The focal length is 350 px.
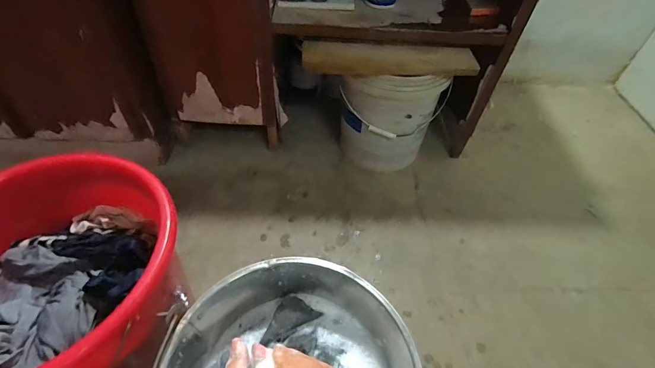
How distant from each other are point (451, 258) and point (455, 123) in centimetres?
39.1

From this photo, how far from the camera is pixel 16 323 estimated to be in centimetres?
49.3

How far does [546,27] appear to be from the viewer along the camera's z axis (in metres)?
1.18

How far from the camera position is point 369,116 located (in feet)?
2.91

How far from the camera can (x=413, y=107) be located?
85.5cm

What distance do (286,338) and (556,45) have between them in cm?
129.2

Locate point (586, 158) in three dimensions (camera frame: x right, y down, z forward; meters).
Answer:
(1.006, -0.100, 1.375)

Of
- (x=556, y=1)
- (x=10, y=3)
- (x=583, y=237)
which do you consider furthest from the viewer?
(x=556, y=1)

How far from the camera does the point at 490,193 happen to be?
103.5cm

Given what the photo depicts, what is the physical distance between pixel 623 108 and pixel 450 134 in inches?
28.19

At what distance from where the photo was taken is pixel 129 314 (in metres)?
0.43

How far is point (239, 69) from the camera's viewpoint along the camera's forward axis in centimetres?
84.5

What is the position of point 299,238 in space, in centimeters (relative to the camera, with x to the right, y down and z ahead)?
(-7.2, 14.0, 90.4)

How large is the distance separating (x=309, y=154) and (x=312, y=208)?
20.8 cm

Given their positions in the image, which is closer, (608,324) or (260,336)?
(260,336)

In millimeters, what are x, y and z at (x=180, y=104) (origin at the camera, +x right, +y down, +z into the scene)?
(-387, -209, 934)

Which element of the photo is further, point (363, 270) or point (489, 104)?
point (489, 104)

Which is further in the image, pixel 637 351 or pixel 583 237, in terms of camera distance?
pixel 583 237

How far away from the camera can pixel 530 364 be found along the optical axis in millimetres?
754

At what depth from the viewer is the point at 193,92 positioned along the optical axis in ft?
2.93

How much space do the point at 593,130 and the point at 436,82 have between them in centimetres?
92.2

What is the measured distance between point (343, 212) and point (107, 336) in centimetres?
62.6

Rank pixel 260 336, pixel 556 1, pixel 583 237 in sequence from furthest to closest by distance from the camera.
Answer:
pixel 556 1
pixel 583 237
pixel 260 336
